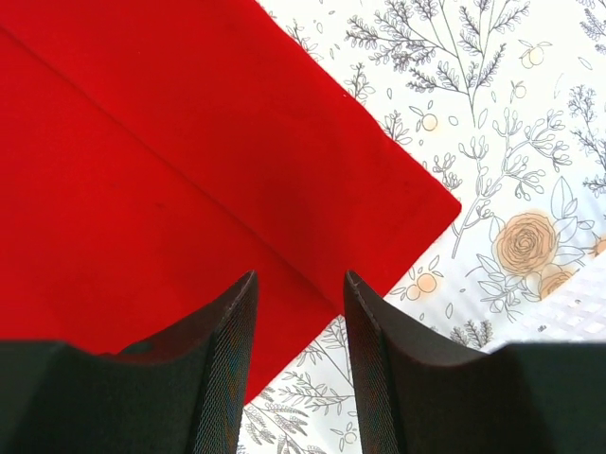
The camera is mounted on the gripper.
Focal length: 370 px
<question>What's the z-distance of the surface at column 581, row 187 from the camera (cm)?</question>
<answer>22.1</answer>
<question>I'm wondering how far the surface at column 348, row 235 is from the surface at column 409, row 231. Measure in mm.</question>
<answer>35</answer>
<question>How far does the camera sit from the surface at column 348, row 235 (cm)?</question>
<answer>21.0</answer>
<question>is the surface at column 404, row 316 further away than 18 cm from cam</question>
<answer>No</answer>
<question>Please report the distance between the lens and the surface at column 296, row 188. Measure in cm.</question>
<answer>20.3</answer>
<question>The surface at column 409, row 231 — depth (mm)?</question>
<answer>213</answer>
